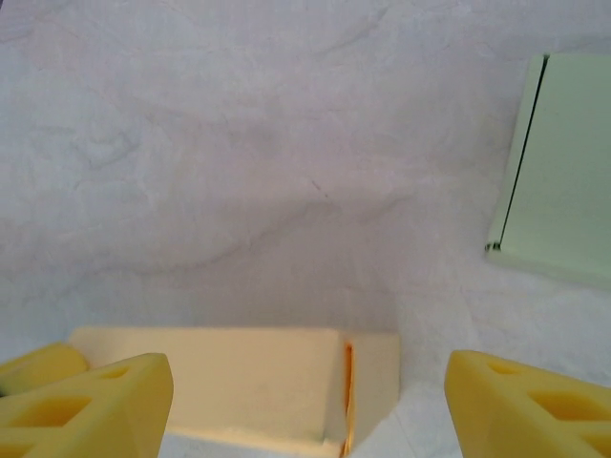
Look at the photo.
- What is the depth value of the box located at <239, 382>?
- 148 mm
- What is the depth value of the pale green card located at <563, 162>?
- 173 mm
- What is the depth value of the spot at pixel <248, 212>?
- 289 mm
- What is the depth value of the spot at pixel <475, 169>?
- 228 mm
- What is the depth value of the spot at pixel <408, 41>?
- 261 mm
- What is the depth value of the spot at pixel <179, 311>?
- 299 mm
